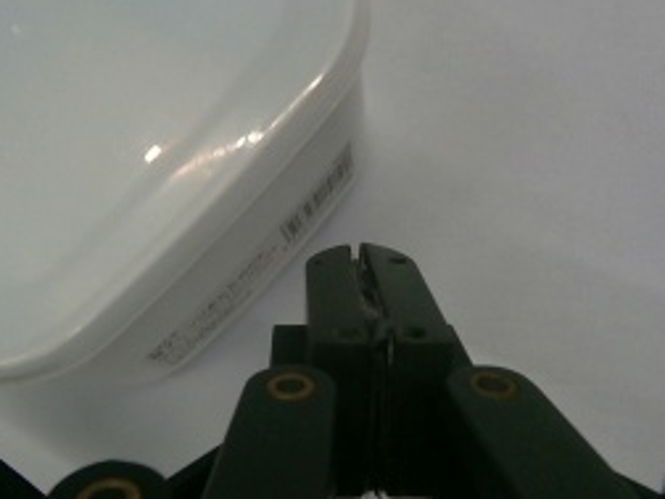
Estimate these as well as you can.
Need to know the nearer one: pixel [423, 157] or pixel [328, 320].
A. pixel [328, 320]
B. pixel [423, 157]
A
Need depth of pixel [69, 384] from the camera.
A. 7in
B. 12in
A
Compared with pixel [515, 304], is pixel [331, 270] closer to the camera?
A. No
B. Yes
B
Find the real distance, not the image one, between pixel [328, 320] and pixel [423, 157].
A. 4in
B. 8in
A
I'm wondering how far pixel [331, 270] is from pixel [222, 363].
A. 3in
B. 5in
A
